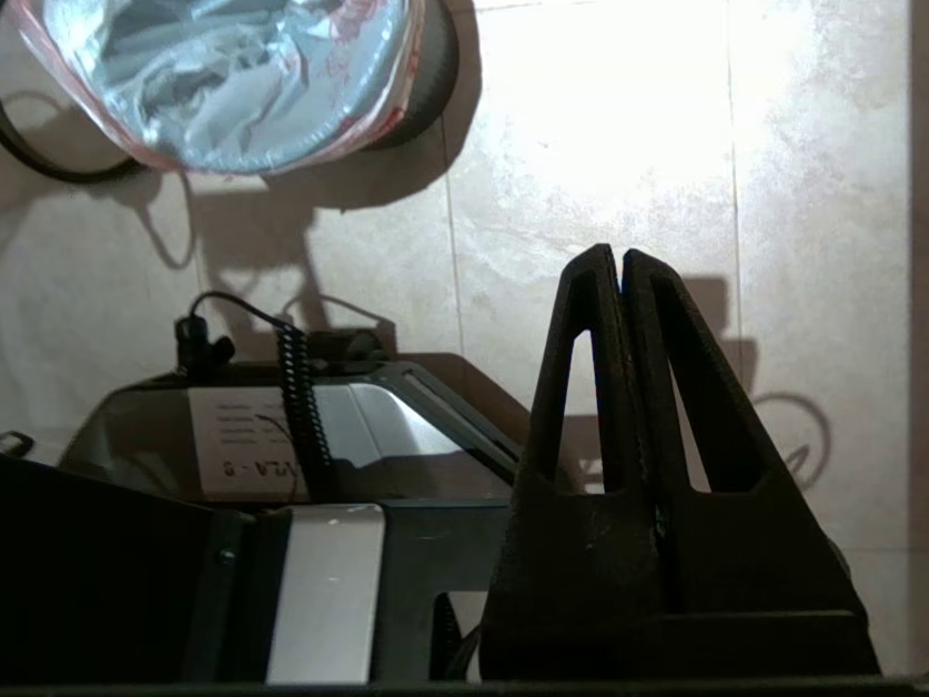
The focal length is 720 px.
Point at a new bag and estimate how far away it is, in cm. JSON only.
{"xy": [216, 31], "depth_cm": 59.4}
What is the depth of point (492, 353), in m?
0.807
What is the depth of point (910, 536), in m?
0.765
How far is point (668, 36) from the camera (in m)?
0.730
